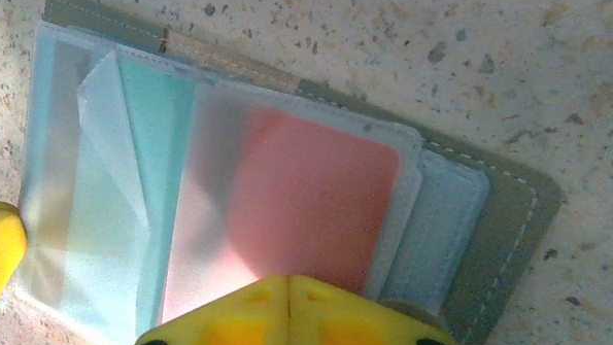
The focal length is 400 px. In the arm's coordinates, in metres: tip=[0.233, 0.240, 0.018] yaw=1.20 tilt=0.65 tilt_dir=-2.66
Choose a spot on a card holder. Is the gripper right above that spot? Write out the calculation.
Card holder: pixel (515, 226)
Going straight down, the gripper lands at: (310, 282)
Gap right in the picture ≈ 0.045 m
Gap up in the picture ≈ 0.020 m
Picture right, in the arm's axes = (cos(yaw), sin(yaw)) = (cos(1.20), sin(1.20)) = (0.362, 0.932)
Picture up, in the arm's axes = (-sin(yaw), cos(yaw)) = (-0.932, 0.362)
Move = gap right * picture right + gap up * picture up = 0.045 * (0.362, 0.932) + 0.020 * (-0.932, 0.362) = (-0.002, 0.049) m
Goal = tip + move = (0.233, 0.240) + (-0.002, 0.049) = (0.231, 0.289) m
Length of the move = sqrt((-0.002)^2 + 0.049^2) = 0.049 m
Lined up (within 0.02 m)? 0.049 >= 0.02, so no
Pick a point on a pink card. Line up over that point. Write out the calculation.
Pink card: pixel (314, 190)
Going straight down, the gripper lands at: (310, 282)
Gap right in the picture ≈ 0.005 m
Gap up in the picture ≈ 0.026 m
Picture right, in the arm's axes = (cos(yaw), sin(yaw)) = (cos(1.20), sin(1.20)) = (0.362, 0.932)
Picture up, in the arm's axes = (-sin(yaw), cos(yaw)) = (-0.932, 0.362)
Move = gap right * picture right + gap up * picture up = 0.005 * (0.362, 0.932) + 0.026 * (-0.932, 0.362) = (-0.022, 0.014) m
Goal = tip + move = (0.233, 0.240) + (-0.022, 0.014) = (0.211, 0.254) m
Length of the move = sqrt((-0.022)^2 + 0.014^2) = 0.026 m
Lined up before moving (within 0.02 m)? 0.026 >= 0.02, so no
